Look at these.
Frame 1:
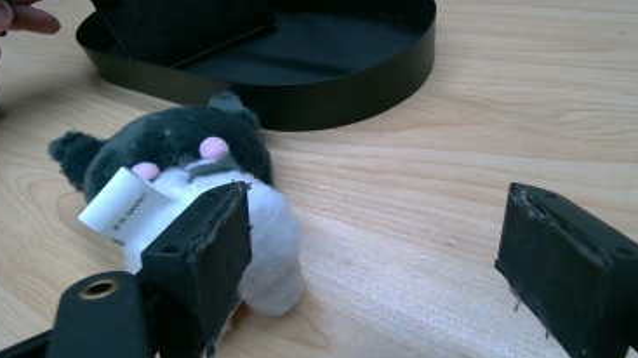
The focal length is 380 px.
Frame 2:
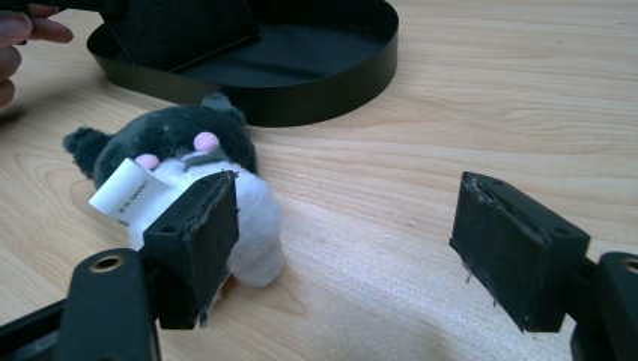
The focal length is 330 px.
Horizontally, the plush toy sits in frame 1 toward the left.
